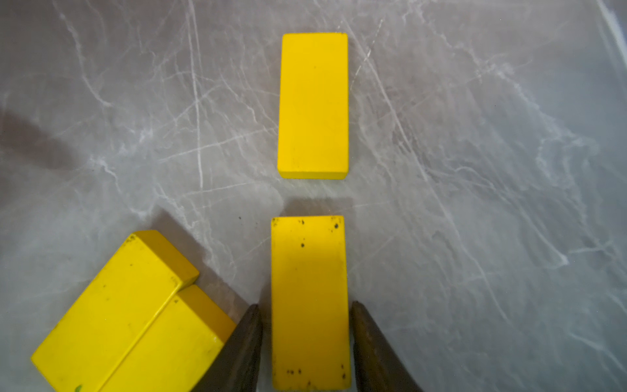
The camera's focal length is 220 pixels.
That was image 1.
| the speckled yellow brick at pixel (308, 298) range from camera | 91 millimetres |
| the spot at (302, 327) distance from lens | 89 millimetres |
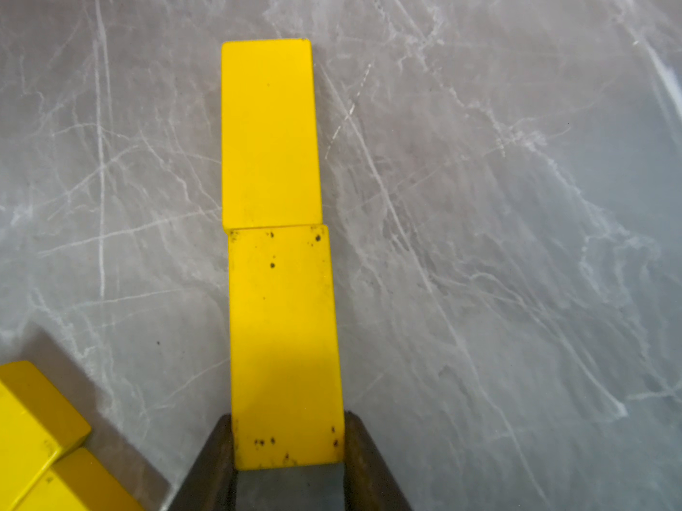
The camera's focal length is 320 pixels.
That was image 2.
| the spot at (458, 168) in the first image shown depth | 106 millimetres |
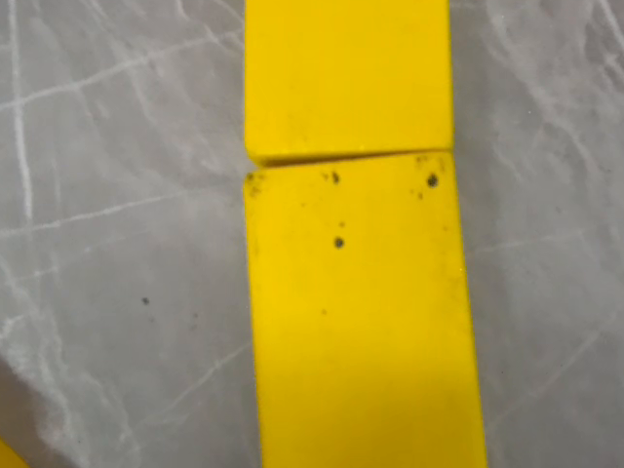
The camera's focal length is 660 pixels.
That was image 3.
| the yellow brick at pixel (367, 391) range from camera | 92 millimetres |
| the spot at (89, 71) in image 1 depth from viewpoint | 120 millimetres |
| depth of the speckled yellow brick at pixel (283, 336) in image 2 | 91 millimetres |
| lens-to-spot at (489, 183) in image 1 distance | 105 millimetres |
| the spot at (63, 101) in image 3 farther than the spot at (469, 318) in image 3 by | 25 millimetres |
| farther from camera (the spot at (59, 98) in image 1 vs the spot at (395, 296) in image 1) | The spot at (59, 98) in image 1 |
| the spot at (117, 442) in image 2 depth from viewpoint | 91 millimetres |
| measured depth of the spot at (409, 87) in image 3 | 96 millimetres |
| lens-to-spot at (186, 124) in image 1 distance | 114 millimetres |
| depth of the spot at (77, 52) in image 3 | 119 millimetres |
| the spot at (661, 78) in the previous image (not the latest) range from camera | 148 millimetres |
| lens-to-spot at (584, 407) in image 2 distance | 118 millimetres |
